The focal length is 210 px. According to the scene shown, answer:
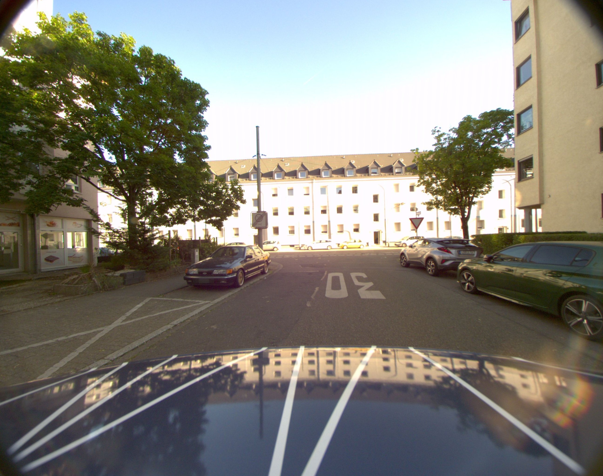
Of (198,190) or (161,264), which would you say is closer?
(161,264)

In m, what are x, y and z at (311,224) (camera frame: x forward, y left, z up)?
(33.67, -1.40, 2.57)

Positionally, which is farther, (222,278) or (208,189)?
(208,189)

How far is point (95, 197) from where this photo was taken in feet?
46.8

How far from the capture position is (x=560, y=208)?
10.4 metres

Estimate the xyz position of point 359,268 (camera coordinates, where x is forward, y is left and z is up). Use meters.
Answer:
(11.49, -3.10, -1.50)

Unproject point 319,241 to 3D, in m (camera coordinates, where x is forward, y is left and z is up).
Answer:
(30.22, -2.43, -0.22)

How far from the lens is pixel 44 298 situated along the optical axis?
242 inches

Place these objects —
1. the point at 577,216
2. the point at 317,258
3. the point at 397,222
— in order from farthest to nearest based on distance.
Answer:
the point at 397,222 → the point at 317,258 → the point at 577,216

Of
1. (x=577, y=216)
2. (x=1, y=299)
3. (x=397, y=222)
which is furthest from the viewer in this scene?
(x=397, y=222)

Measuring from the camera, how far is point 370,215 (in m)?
33.4

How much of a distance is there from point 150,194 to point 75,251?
235 inches

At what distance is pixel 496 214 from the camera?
1291 inches

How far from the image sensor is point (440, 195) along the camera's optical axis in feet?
54.5

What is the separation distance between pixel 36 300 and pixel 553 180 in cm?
2120

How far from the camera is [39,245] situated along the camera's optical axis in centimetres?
1133

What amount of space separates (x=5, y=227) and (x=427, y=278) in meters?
19.8

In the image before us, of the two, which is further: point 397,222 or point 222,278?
point 397,222

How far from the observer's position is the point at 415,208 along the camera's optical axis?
111 ft

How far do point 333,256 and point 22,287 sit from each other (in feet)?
55.2

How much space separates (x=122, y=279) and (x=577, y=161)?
19251 millimetres

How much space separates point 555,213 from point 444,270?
8421mm

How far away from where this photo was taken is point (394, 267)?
1171cm
